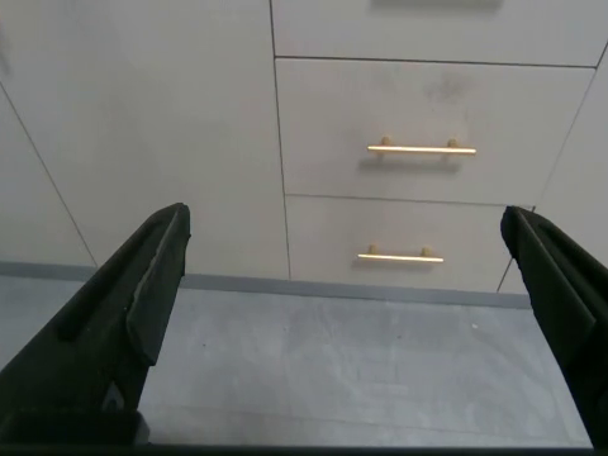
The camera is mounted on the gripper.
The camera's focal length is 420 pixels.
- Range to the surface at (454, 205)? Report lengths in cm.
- ~70.3 centimetres
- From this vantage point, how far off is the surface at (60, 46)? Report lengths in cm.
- ~57.1 centimetres
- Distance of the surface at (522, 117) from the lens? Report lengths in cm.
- ~57.8 centimetres
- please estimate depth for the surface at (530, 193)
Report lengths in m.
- ~0.669 metres
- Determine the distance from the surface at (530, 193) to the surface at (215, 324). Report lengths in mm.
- ~630 millimetres
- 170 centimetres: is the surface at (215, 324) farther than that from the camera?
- no
